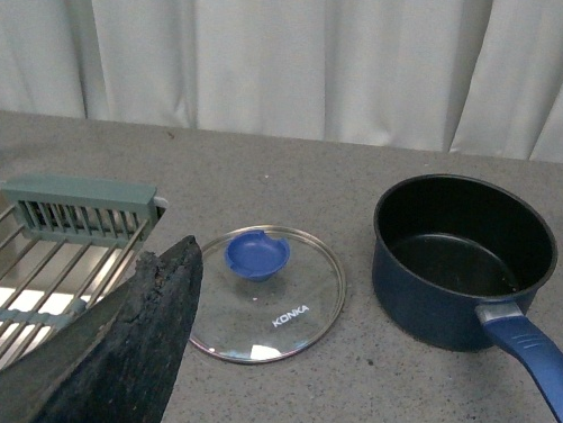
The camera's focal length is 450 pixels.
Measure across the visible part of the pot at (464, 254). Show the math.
Real span: about 13.5 cm
Edge pixels: (476, 349), (550, 231)
Apparent span = sqrt((550 - 476)^2 + (349 - 231)^2) = 139 px
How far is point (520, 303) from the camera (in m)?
0.373
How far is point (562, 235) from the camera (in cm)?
56.3
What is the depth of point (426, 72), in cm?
63.1
